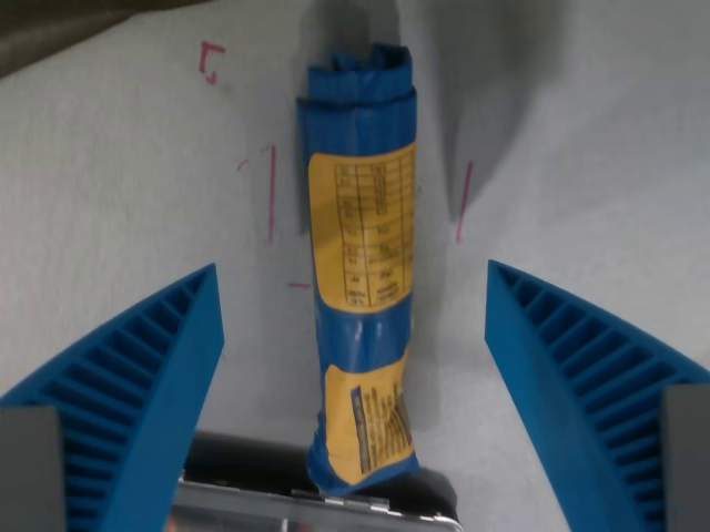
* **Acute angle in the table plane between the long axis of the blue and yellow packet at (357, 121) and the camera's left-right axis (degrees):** 87°
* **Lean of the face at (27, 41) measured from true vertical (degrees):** 57°
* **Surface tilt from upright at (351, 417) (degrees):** 77°
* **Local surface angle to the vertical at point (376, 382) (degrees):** 77°
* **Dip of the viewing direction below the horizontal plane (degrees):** 66°
